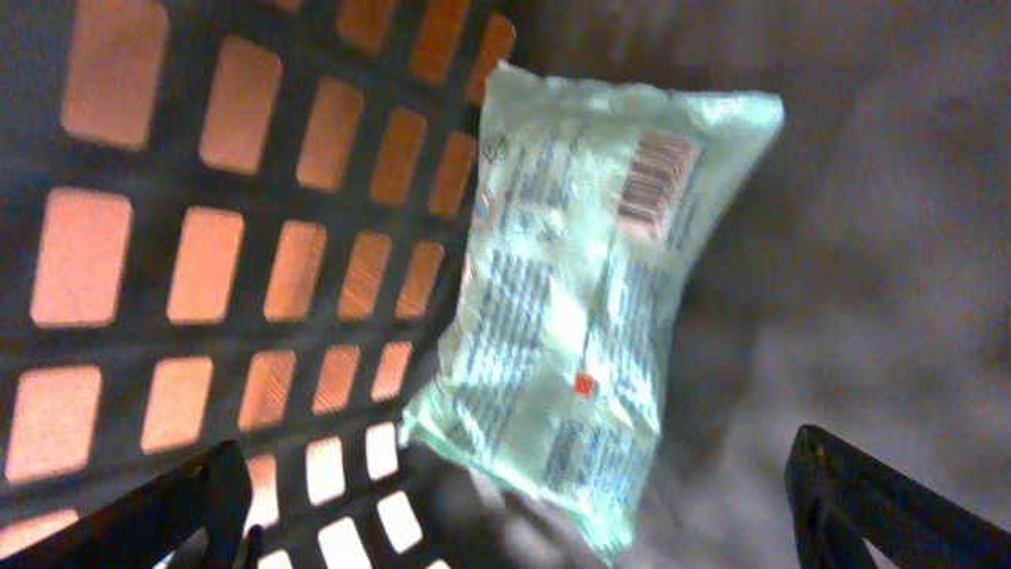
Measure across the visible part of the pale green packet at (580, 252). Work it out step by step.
Physical size: about 11.4 cm
Edge pixels: (498, 483), (640, 86)
Size in pixels = sqrt((640 - 498)^2 + (483 - 86)^2) = 422 px
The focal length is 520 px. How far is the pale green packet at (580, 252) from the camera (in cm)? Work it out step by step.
Distance = focal length * physical size / size in pixels = 520 * 11.4 / 422 = 14.0 cm
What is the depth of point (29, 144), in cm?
8.8
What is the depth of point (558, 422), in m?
0.136
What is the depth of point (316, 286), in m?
0.146
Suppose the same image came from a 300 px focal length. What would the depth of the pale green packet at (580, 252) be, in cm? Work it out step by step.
Distance = focal length * physical size / size in pixels = 300 * 11.4 / 422 = 8.1 cm
